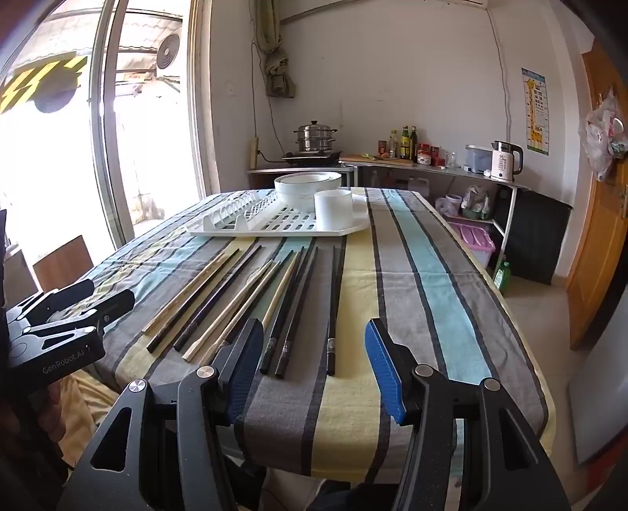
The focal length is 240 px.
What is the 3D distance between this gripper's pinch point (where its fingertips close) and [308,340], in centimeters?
9.4

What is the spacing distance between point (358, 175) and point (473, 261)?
3.860 ft

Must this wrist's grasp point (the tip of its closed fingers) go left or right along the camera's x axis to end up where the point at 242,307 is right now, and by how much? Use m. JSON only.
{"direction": "left", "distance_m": 0.078}

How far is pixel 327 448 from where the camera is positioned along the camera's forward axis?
0.13 metres

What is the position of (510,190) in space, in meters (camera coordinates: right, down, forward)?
(1.362, -0.501, 1.188)

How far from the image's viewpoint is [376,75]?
1340mm

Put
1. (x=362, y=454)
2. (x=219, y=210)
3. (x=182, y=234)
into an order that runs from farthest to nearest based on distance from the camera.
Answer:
(x=219, y=210) > (x=182, y=234) > (x=362, y=454)

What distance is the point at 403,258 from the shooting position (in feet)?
1.13

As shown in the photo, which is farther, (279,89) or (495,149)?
(279,89)

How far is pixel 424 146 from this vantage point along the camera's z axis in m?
1.43

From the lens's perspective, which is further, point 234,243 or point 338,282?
point 234,243

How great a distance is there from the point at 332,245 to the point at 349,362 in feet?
0.76

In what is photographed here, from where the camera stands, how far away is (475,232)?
136.0cm

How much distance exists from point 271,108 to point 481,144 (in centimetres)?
167.4

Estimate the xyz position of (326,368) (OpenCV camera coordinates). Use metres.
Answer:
(0.012, 0.087, 0.187)

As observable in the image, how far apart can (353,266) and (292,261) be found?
0.284ft

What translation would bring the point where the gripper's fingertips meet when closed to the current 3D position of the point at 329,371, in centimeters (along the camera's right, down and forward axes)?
(1.3, 5.1, 5.5)

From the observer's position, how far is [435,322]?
223 millimetres

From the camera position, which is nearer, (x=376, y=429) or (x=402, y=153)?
(x=376, y=429)

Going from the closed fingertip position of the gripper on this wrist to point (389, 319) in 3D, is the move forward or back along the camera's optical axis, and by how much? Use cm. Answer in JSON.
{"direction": "forward", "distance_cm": 10.5}

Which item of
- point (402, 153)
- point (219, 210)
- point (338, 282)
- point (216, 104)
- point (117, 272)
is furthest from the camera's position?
point (402, 153)

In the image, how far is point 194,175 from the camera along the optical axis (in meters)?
1.33

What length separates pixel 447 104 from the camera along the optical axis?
1.24 m

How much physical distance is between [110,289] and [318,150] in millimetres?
1471

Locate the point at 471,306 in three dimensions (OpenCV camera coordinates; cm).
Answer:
(18.6, 5.0, 23.6)

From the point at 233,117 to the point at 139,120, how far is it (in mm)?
1995

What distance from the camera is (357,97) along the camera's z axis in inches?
58.25
